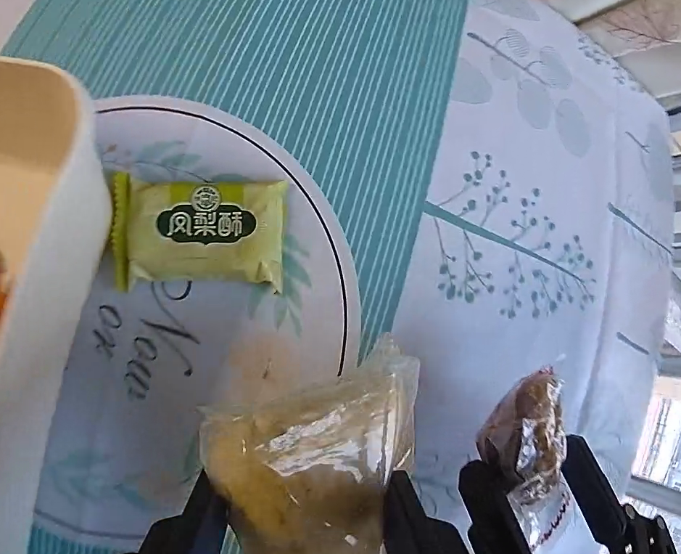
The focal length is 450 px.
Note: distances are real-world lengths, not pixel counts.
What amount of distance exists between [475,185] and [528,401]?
0.387 ft

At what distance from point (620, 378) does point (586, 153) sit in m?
0.148

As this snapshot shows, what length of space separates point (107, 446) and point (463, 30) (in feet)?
0.956

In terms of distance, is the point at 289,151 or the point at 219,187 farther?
the point at 289,151

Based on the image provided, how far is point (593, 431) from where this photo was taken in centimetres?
24.0

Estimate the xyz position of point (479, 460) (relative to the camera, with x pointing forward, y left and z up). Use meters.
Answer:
(0.152, -0.054, -0.066)

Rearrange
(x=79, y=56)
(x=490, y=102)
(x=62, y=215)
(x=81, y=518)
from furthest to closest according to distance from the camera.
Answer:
(x=490, y=102) > (x=79, y=56) > (x=81, y=518) > (x=62, y=215)

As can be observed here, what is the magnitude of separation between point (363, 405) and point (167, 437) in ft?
0.332

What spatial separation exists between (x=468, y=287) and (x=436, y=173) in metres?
0.059

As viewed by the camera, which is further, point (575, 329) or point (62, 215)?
point (575, 329)

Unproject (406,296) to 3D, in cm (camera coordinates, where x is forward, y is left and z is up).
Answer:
(20.4, -3.0, -0.8)

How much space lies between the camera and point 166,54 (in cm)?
18.3

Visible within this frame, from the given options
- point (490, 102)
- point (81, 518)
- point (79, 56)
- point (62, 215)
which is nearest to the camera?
point (62, 215)

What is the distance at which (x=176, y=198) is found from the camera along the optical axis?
163 mm

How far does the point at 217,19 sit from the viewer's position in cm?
19.2

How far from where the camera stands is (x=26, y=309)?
88mm

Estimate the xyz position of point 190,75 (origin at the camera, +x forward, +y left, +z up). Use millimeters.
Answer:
(185, 65, 96)

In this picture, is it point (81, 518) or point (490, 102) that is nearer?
point (81, 518)

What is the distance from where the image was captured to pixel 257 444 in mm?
101

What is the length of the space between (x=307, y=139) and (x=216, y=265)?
7.4 cm

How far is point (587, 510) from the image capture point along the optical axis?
15.9 cm

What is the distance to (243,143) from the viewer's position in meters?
0.188

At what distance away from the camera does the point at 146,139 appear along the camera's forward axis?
6.92 inches
